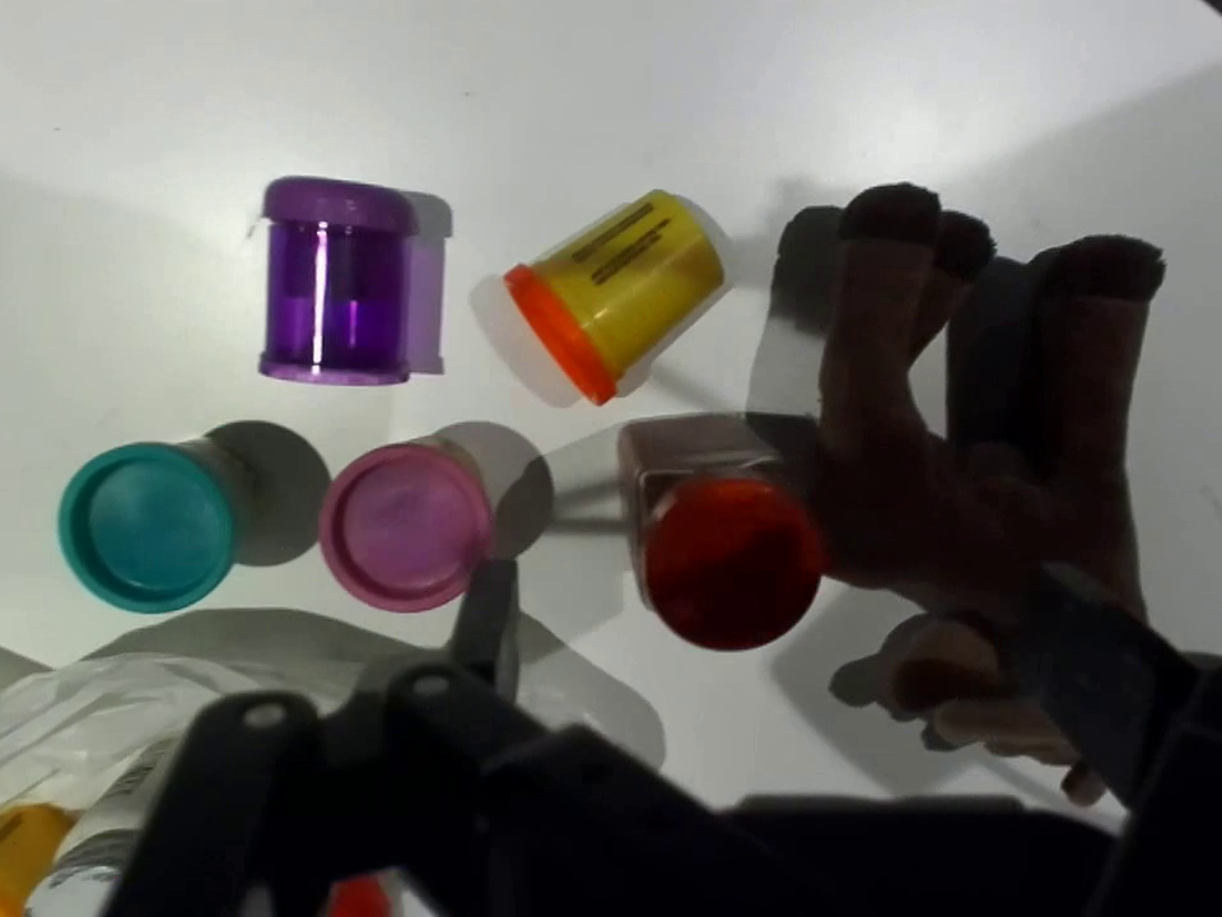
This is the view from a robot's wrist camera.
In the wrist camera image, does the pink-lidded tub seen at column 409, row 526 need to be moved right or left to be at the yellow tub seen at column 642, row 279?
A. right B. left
A
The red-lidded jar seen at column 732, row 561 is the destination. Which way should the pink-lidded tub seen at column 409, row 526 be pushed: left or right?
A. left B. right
B
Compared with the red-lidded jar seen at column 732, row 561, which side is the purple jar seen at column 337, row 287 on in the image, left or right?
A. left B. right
A
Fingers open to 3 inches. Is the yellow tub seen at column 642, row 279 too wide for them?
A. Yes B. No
B
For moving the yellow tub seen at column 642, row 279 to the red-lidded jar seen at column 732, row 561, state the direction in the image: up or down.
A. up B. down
B
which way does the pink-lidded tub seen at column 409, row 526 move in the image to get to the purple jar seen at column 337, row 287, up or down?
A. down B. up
B
